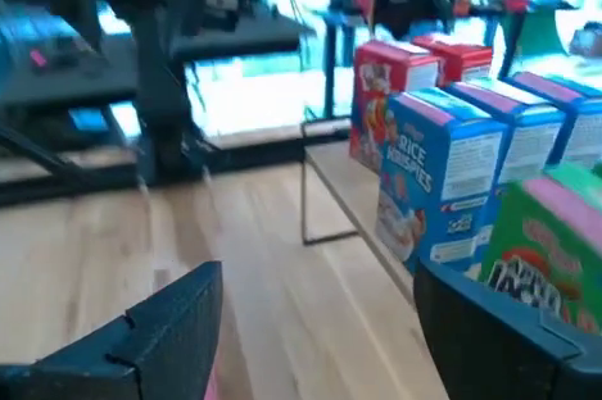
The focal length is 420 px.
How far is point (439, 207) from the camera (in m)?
0.27
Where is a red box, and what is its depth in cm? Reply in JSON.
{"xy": [469, 58], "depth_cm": 38.8}
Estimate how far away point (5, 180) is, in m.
0.72
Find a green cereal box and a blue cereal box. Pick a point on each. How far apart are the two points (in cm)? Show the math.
Green cereal box: pixel (585, 258), depth: about 16.2 cm
Blue cereal box: pixel (446, 135), depth: about 24.4 cm
Offset in the image plane: about 6.6 cm
Depth offset = 24.4 - 16.2 = 8.2 cm
Distance = sqrt(offset in the image plane^2 + depth offset^2) = sqrt(6.6^2 + 8.2^2) = 10.5 cm
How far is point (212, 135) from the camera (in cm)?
86.0
